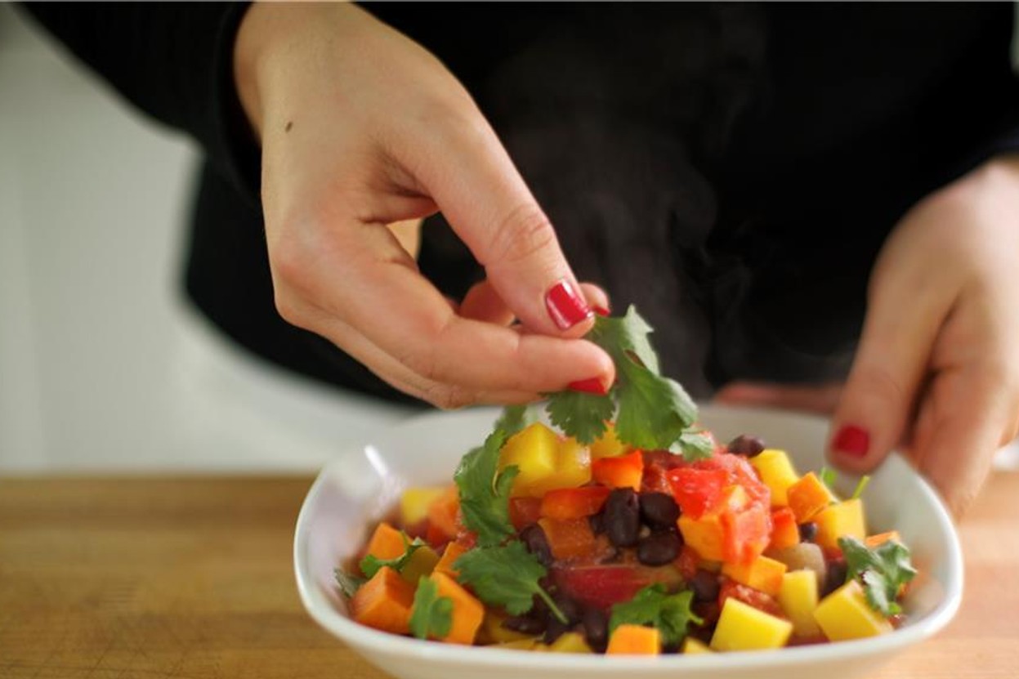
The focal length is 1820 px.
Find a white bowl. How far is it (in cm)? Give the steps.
Pixel: (617, 675)
Edge pixels: (299, 578), (953, 615)
Apparent span = sqrt((953 - 299)^2 + (615 - 578)^2) = 655 px
True span ≈ 18.5 cm
Depth = focal length * true span / apparent span = 1820 * 18.5 / 655 = 51.4 cm
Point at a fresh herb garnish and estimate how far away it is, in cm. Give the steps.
Pixel: (629, 394)
Edge pixels: (586, 337), (697, 456)
Apparent span = sqrt((697 - 586)^2 + (456 - 337)^2) = 163 px
True span ≈ 5.0 cm
Depth = focal length * true span / apparent span = 1820 * 5.0 / 163 = 55.8 cm
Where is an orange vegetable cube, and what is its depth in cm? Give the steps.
Pixel: (459, 609)
Edge pixels: (442, 572), (471, 644)
Apparent span = sqrt((471 - 442)^2 + (644 - 572)^2) = 78 px
True span ≈ 2.2 cm
Depth = focal length * true span / apparent span = 1820 * 2.2 / 78 = 51.3 cm
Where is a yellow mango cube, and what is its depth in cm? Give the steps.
Pixel: (544, 461)
Edge pixels: (499, 456), (591, 466)
Apparent span = sqrt((591 - 499)^2 + (466 - 456)^2) = 93 px
True span ≈ 2.8 cm
Depth = focal length * true span / apparent span = 1820 * 2.8 / 93 = 54.8 cm
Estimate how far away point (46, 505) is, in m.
0.71
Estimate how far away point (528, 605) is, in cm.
53.2
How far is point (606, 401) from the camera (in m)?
0.56
